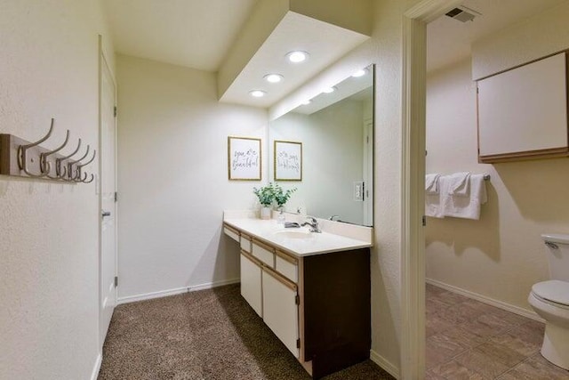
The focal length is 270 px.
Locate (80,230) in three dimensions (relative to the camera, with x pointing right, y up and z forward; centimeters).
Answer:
(-105, -21, 138)

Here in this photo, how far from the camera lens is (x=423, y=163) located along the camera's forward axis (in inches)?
62.9

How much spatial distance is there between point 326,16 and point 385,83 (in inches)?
21.8

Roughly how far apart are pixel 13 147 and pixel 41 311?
56 centimetres

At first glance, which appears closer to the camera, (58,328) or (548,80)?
(58,328)

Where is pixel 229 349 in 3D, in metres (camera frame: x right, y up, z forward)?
(-0.40, -1.15, 1.94)

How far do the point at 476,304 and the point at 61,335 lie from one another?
3217 mm

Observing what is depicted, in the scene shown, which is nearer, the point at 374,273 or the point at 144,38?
the point at 374,273

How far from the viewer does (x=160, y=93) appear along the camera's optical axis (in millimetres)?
2887

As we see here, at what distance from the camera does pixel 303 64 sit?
87.3 inches

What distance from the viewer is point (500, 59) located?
243 centimetres

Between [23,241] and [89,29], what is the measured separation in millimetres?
1395

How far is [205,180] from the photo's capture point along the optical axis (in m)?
3.09

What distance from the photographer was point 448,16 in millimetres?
2152

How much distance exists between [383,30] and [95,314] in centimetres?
255

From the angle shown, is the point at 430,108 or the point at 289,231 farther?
the point at 430,108

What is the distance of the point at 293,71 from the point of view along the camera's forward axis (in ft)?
7.73

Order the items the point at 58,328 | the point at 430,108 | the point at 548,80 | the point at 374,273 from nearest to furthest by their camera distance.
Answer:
the point at 58,328 → the point at 374,273 → the point at 548,80 → the point at 430,108

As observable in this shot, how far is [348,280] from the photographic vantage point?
68.0 inches

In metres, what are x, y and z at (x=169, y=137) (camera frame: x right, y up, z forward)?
(-1.25, 0.57, 2.92)

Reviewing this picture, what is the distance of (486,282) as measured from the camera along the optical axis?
2646 millimetres

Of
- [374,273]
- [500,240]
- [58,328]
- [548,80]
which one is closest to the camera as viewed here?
[58,328]

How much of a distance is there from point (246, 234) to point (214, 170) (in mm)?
1086
